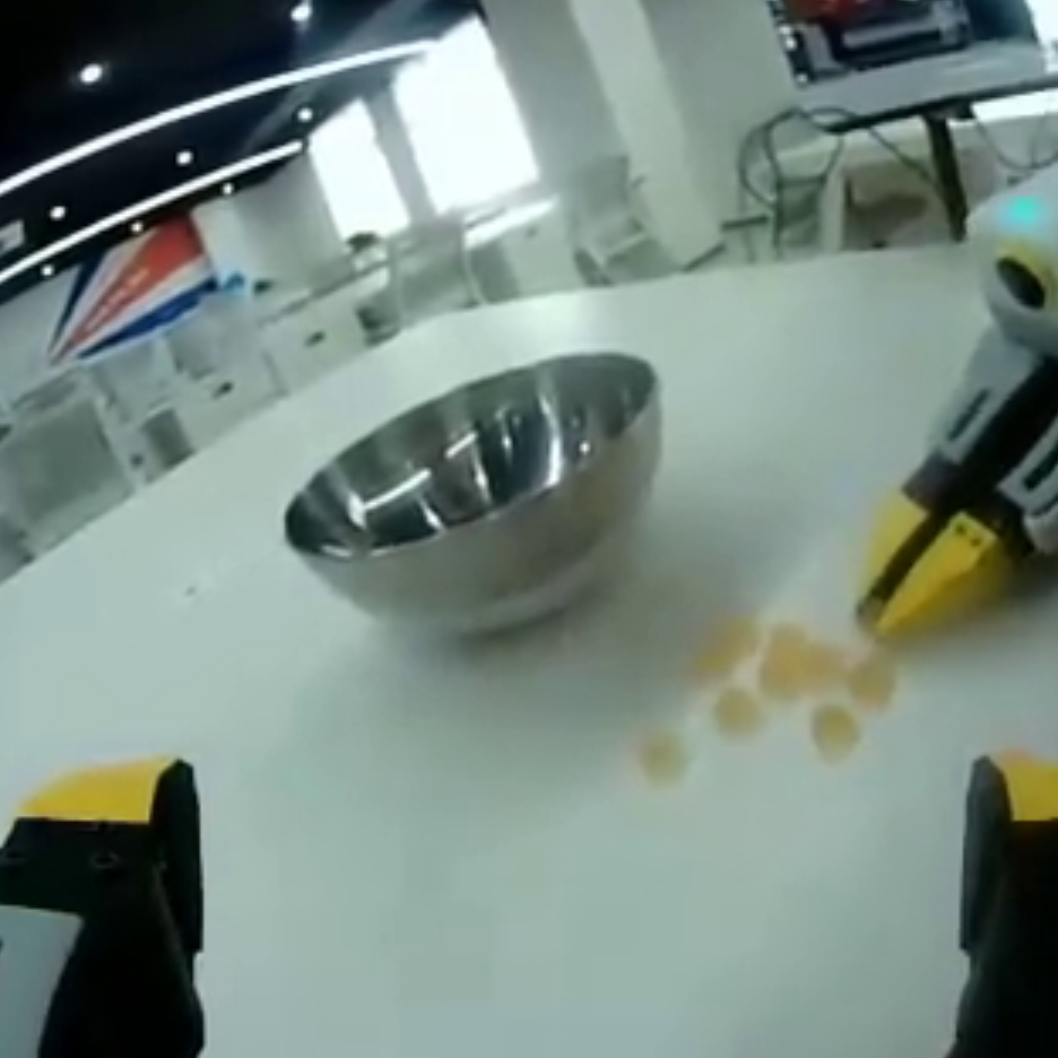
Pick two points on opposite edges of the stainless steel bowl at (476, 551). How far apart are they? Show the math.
Real size: about 15.7 cm
Opposite edges: (331, 585), (658, 421)
Size in pixels = sqrt((658 - 331)^2 + (585 - 421)^2) = 366 px
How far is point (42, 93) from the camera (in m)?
3.071
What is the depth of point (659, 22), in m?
4.143
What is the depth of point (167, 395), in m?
2.183
